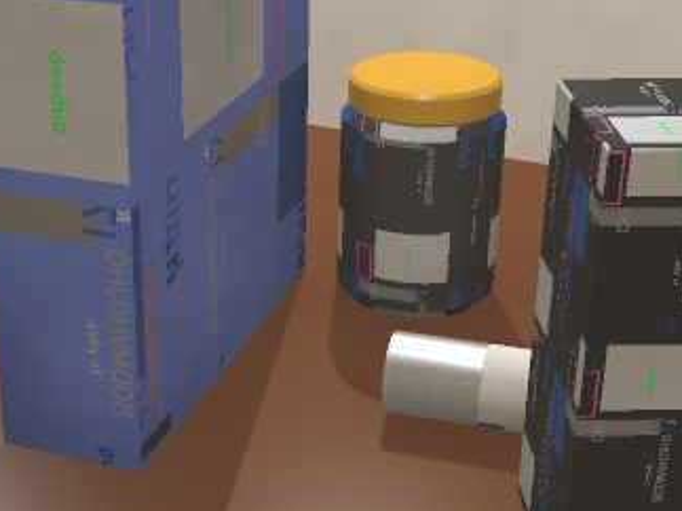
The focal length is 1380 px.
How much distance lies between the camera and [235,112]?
21.99 inches

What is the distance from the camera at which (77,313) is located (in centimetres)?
49.7

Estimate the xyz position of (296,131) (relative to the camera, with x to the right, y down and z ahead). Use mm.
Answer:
(-21, -57, 641)

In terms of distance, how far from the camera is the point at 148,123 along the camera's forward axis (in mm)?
477

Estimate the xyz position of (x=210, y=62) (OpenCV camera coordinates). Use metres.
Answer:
(-0.050, -0.074, 0.524)

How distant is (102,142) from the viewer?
465mm

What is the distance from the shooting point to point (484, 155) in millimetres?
614

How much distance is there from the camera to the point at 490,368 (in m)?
0.54

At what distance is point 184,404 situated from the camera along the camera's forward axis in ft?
1.81

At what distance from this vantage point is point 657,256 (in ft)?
1.33

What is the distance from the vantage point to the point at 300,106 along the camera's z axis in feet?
2.10

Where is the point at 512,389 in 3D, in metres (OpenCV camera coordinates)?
(0.065, 0.051, 0.536)
